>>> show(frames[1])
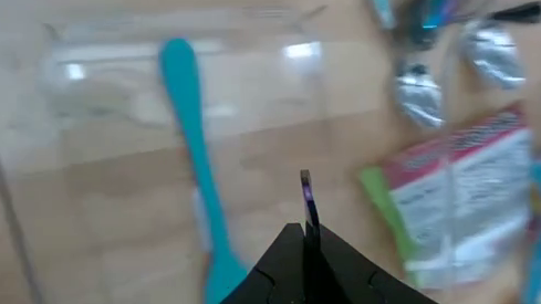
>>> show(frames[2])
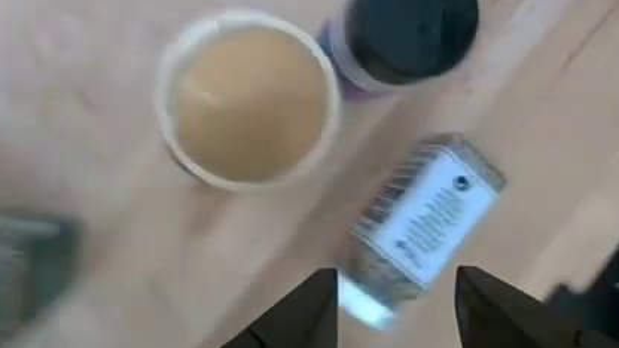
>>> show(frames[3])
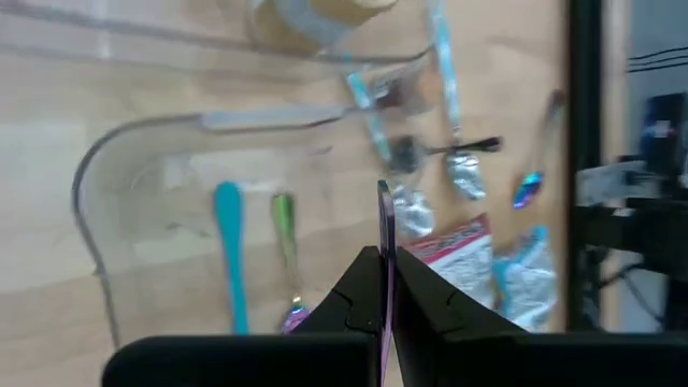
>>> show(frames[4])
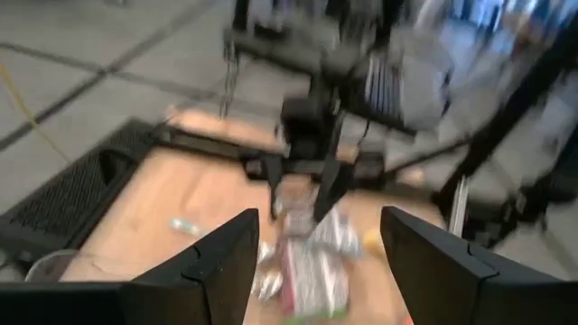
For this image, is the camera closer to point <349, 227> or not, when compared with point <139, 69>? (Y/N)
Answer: Y
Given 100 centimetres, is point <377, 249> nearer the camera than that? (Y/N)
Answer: Y
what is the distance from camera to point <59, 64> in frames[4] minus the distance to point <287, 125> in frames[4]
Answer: roughly 192.4 centimetres
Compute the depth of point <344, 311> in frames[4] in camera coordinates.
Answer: roughly 47.3 centimetres
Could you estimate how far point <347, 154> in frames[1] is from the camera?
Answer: roughly 23.8 centimetres
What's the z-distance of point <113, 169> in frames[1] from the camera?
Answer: roughly 17.9 centimetres
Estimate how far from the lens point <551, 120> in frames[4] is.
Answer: roughly 355.5 centimetres
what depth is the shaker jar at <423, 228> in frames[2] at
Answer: roughly 23.8 centimetres
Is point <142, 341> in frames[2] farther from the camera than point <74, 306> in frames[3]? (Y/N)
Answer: Y
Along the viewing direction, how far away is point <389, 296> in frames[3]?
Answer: roughly 8.9 centimetres
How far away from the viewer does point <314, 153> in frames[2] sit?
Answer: roughly 15.9 centimetres
